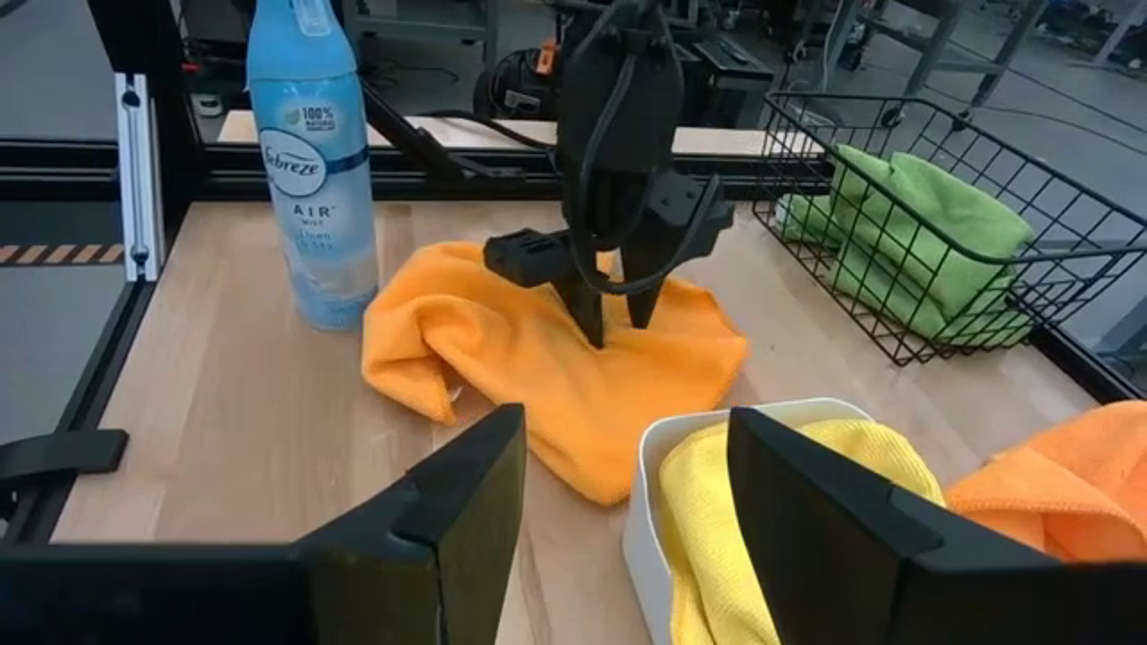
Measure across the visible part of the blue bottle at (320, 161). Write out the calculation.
Actual size ≈ 5.3 cm
Opposite edges: (268, 171), (365, 154)
Apparent size = √((365 - 268)² + (171 - 154)²) = 98 px
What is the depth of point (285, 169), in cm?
32.3
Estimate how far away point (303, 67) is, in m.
0.29
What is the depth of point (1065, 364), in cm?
49.7
